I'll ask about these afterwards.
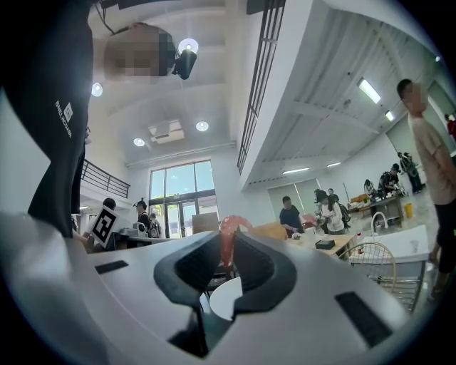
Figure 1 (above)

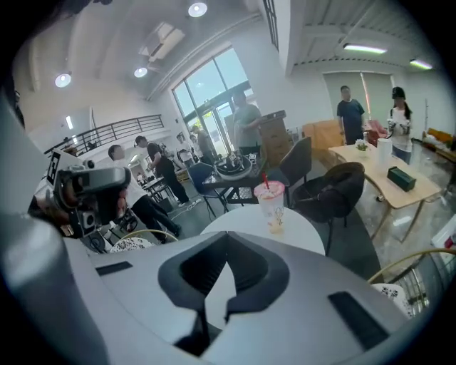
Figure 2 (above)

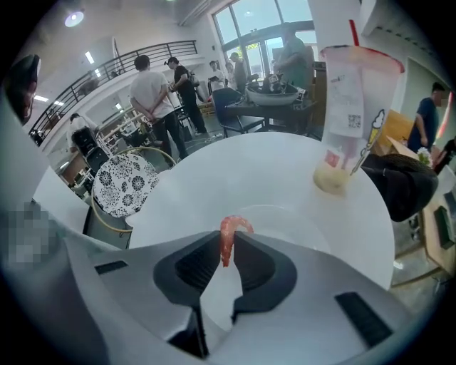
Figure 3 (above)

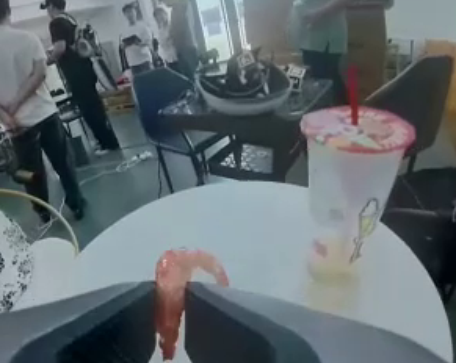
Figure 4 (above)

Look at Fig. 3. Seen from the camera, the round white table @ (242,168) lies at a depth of 0.23 meters.
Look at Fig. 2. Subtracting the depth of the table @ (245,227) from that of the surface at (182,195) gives 1.96 meters.
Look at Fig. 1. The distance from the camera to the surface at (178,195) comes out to 4.90 meters.
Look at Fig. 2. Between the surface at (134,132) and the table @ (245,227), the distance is 5.58 meters.
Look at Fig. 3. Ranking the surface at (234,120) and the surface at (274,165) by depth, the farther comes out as the surface at (234,120).
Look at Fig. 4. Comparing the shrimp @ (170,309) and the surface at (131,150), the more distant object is the surface at (131,150).
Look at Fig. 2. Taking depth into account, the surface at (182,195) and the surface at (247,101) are 3.86 meters apart.
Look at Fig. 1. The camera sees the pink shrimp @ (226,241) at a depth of 0.11 meters.
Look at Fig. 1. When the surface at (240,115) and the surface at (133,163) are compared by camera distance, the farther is the surface at (133,163).
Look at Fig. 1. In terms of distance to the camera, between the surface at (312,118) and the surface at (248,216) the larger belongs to the surface at (248,216).
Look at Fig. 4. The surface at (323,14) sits 1.36 meters from the camera.
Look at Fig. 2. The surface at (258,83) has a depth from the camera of 2.72 meters.
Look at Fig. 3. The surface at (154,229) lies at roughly 0.17 meters from the camera.
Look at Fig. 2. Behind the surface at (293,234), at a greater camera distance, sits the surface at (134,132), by 3.20 meters.
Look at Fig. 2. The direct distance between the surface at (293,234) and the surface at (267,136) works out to 2.50 meters.
